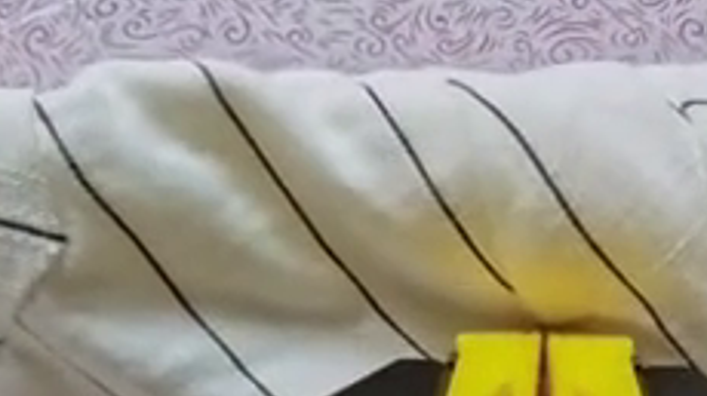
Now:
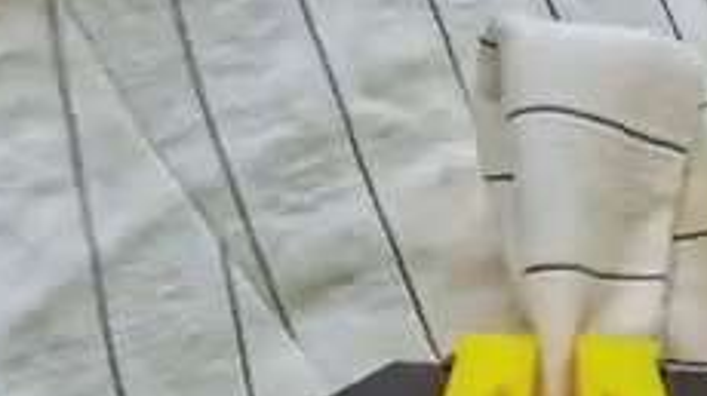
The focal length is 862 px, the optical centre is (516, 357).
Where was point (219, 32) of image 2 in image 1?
out of view
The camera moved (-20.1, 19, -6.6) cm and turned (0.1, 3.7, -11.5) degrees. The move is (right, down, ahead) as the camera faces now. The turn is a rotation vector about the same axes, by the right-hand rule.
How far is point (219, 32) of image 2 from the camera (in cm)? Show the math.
In image 1: out of view, so can't triangulate
Depth ≈ 17.8 cm
